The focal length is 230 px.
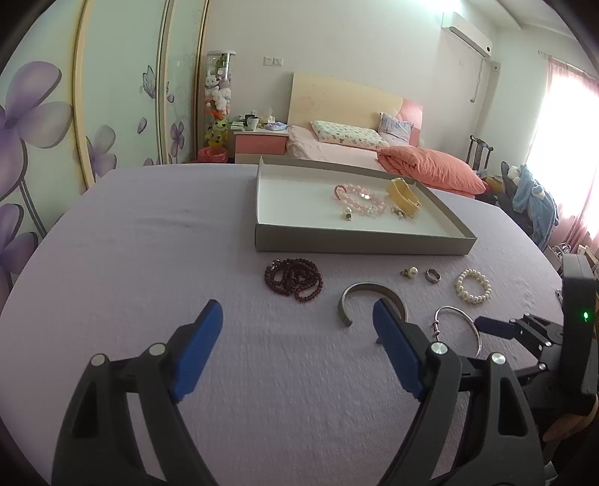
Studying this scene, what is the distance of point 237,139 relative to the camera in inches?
68.77

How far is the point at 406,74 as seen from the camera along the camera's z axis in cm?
177.5

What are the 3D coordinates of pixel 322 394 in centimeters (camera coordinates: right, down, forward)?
(1.7, 10.6, 13.7)

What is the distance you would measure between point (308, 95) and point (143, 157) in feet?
5.128

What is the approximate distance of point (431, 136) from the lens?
228.7 centimetres

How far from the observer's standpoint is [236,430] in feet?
0.353

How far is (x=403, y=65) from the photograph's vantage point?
1.701 metres

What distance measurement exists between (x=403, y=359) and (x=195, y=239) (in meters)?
0.233

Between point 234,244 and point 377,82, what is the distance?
2.470 meters

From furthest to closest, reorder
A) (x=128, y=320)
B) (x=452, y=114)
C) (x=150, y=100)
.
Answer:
(x=452, y=114) → (x=150, y=100) → (x=128, y=320)

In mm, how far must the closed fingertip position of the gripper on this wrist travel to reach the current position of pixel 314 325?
63

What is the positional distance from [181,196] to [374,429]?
36.1cm

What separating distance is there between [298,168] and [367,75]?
2206 millimetres

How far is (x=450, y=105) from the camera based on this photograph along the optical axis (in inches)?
79.42

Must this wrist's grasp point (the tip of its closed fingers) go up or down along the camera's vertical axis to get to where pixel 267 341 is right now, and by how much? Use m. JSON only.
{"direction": "down", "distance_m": 0.040}

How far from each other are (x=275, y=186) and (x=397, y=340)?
316 mm

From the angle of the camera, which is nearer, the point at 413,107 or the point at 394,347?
the point at 394,347

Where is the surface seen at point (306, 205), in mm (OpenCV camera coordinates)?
(11, -55, 326)

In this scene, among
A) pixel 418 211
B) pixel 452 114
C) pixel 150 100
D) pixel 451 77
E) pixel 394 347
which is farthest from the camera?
pixel 452 114

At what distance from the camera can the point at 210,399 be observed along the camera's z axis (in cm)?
12.1

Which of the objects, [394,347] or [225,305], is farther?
[225,305]

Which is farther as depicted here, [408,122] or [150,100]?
[408,122]

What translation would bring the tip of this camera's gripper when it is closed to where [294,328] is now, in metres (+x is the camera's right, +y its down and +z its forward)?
(-0.003, 0.033, 0.048)

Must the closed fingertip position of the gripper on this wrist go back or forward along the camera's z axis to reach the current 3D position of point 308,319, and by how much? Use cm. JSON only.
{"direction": "forward", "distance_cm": 5.6}

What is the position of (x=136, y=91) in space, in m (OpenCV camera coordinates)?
(-0.795, -0.752, 0.722)

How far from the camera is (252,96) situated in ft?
5.923

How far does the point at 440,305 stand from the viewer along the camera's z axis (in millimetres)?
215
